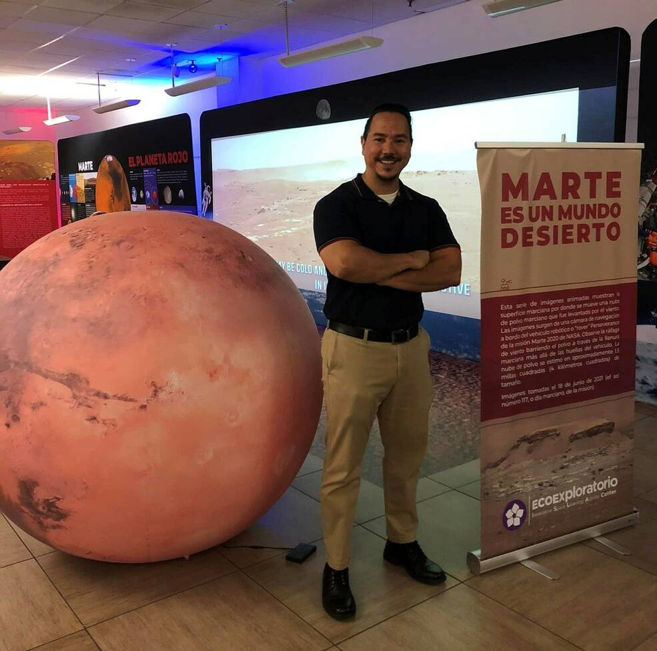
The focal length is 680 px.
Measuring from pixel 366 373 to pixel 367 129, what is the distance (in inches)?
36.0

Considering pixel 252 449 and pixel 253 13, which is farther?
pixel 253 13

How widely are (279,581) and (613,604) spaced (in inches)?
49.8

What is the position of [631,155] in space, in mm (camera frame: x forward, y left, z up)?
(2934, -1317, 739)

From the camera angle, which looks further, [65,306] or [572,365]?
[572,365]

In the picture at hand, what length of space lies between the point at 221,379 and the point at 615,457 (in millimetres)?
1823

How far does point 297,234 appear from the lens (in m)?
8.56

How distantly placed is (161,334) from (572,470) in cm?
182

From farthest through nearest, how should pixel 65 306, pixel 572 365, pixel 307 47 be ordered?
1. pixel 307 47
2. pixel 572 365
3. pixel 65 306

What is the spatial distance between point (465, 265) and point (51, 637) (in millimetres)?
5123

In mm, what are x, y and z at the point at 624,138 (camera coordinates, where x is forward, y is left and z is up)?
(4730, -2072, 1309)

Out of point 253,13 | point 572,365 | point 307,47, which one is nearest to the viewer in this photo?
point 572,365

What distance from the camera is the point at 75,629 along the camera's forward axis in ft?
7.82

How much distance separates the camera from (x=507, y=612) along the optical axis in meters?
2.47

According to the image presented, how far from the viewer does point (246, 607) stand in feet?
8.22

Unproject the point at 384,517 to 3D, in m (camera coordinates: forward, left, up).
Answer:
(3.24, -0.27, -0.92)

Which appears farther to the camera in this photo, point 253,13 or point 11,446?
point 253,13

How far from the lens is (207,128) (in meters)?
9.78

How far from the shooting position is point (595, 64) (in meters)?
4.95

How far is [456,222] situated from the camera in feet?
21.9

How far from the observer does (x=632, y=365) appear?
3.03 meters

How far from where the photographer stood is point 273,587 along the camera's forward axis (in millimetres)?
2639

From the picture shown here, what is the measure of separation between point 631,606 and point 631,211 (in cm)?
162
